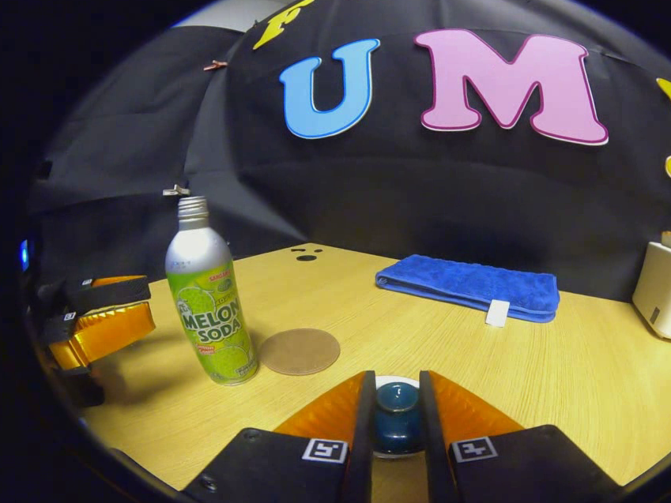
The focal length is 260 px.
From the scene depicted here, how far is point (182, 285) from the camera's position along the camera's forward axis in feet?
0.583

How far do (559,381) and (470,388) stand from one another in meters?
0.106

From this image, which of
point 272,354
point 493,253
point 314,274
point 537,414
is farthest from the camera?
point 314,274

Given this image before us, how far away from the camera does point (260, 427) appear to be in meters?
0.157

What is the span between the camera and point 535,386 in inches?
6.26

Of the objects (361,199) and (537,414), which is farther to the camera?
(361,199)

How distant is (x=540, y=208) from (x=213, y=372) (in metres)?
0.561

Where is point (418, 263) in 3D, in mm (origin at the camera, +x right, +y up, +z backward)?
(185, -30, -545)

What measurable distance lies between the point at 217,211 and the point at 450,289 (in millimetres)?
861

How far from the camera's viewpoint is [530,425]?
11.4 centimetres

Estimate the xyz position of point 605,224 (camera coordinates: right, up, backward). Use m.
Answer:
(0.473, 0.070, -0.256)

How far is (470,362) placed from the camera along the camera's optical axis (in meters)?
0.227

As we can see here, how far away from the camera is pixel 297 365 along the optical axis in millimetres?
243

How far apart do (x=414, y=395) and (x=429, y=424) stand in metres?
0.035

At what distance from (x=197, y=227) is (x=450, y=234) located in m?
0.473

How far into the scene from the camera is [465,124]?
37.3 centimetres

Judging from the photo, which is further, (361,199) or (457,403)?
(361,199)

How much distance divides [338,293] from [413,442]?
1.275 ft

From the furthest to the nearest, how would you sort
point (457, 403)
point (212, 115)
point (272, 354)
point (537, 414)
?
point (212, 115), point (272, 354), point (537, 414), point (457, 403)

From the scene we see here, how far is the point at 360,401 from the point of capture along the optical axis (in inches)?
3.91

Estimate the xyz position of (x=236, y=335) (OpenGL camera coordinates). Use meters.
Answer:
(-0.095, -0.084, -0.209)

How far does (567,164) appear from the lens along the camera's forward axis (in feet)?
0.899

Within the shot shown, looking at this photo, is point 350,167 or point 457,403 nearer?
point 457,403
